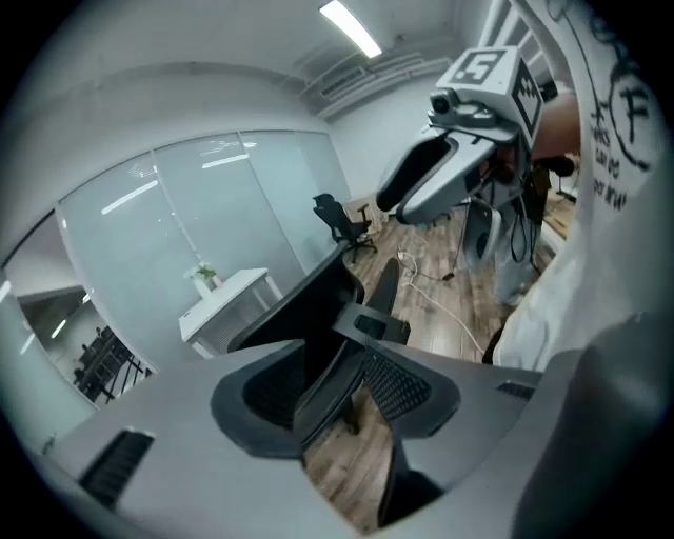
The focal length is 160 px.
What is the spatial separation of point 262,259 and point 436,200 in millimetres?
1942

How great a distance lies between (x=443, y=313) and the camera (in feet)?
3.495

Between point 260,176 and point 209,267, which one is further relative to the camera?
point 260,176

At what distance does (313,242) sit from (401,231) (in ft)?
5.055

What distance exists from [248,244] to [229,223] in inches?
12.18

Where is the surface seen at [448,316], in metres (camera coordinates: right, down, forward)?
(0.831, 0.367, 1.027)

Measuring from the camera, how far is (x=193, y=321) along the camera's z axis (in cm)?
87.8

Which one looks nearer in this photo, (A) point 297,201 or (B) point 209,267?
(B) point 209,267

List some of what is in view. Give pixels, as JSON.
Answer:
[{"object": "backrest", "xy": [316, 315]}]

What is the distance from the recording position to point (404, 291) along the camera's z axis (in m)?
1.434

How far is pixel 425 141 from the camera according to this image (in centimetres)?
12.3

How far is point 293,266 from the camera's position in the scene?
2.151 metres

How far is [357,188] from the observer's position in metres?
3.214

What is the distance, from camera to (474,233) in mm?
1161

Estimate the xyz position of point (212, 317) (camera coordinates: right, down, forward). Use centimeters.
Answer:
(-85.4, 34.0, 89.3)

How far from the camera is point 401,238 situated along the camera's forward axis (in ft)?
7.868

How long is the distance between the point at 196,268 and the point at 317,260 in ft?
5.541

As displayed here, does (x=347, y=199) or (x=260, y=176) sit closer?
(x=260, y=176)
